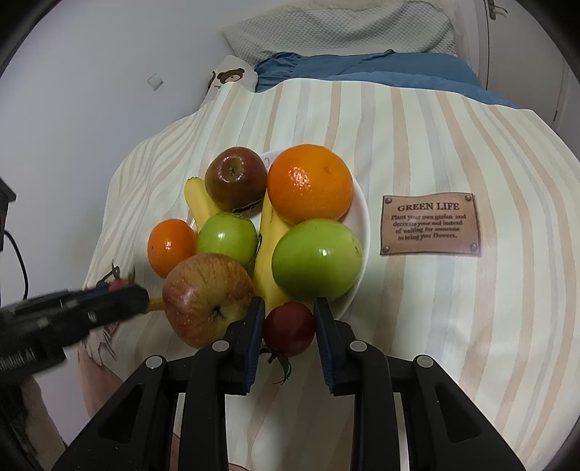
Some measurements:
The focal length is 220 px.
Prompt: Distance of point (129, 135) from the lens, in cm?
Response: 74.8 centimetres.

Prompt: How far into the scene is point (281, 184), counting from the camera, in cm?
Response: 15.2 centimetres.

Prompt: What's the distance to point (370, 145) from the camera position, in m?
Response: 0.188 metres.

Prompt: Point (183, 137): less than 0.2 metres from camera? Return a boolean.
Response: False

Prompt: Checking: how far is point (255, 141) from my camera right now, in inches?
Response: 10.3 inches.

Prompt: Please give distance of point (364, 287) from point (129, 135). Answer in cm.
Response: 112.6 centimetres.

